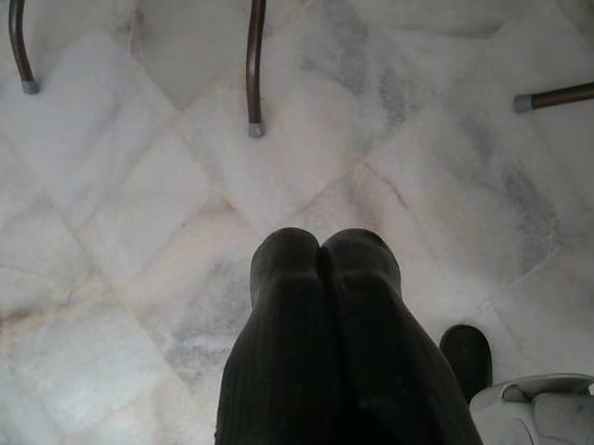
(1) Give me the range from the camera to the surface at (530, 393).
Solution: 33 cm
(2) Estimate, in the real 3D scene, the distance from the surface at (470, 295) to the surface at (528, 408).
Solution: 34 cm
(3) What's the camera depth reading for the surface at (470, 295)?
Solution: 64 cm
(4) Can you tell how far the surface at (558, 281) is from the camera?
Solution: 62 cm
(5) the camera and the surface at (432, 281) more than 90 cm apart?
Solution: nope
